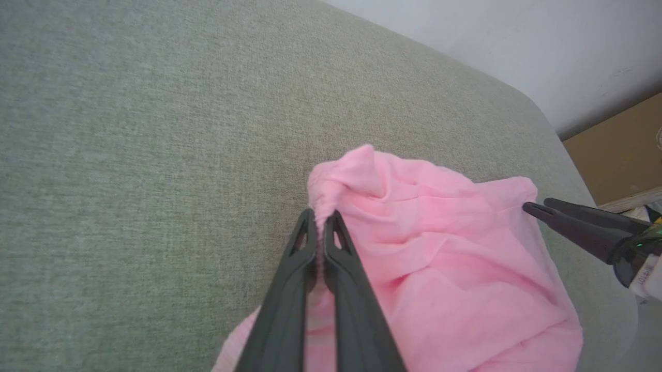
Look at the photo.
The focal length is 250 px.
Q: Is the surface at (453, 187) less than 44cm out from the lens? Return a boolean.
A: true
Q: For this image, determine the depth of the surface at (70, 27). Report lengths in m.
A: 0.150m
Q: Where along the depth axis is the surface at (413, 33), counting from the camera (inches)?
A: 19.6in
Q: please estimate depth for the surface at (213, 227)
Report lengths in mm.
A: 135mm
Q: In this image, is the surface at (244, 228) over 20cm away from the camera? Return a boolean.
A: false
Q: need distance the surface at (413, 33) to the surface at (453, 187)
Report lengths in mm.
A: 431mm
